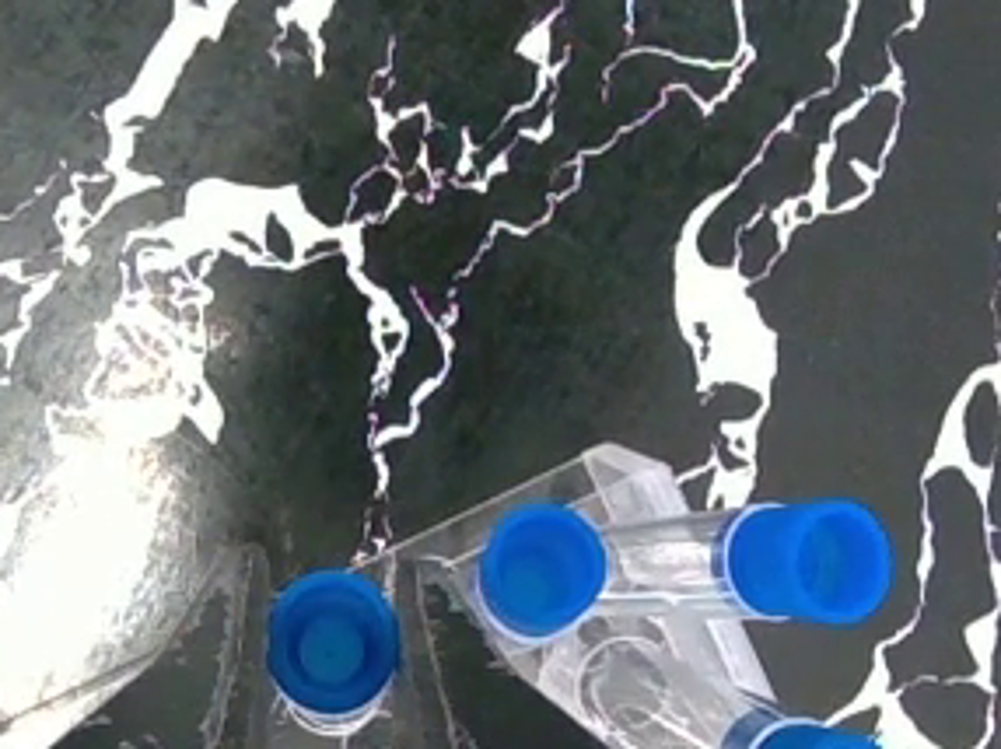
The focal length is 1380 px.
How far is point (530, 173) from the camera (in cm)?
22.5
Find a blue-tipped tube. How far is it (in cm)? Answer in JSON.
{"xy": [330, 628], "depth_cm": 13.4}
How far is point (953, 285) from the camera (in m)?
0.230
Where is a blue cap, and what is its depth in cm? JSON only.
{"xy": [813, 565], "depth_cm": 14.3}
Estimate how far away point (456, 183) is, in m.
0.225
